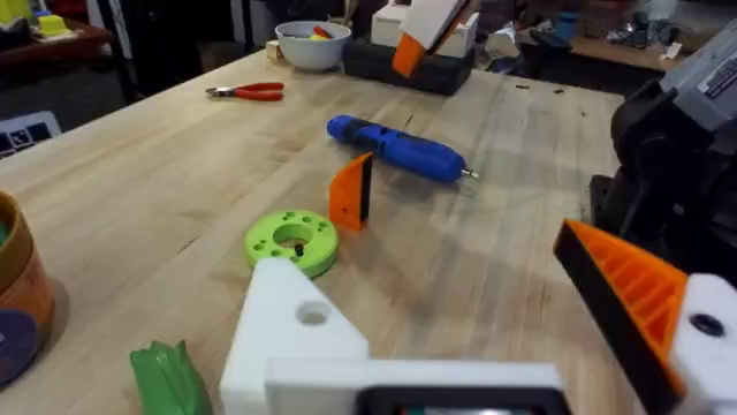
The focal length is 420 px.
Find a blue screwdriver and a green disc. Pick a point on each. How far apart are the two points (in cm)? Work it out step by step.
Blue screwdriver: at (418, 155), depth ~ 52.5 cm
Green disc: at (288, 229), depth ~ 42.4 cm
Gap in the image plane ~ 17.0 cm
Depth gap = 52.5 - 42.4 = 10.1 cm
Distance = sqrt(gap in the image plane**2 + depth gap**2) = sqrt(17.0**2 + 10.1**2) = 19.8 cm
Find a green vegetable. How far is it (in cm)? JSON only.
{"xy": [173, 391], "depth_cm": 26.2}
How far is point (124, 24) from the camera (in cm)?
241.1
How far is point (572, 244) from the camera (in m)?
0.18
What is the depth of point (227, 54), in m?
2.57
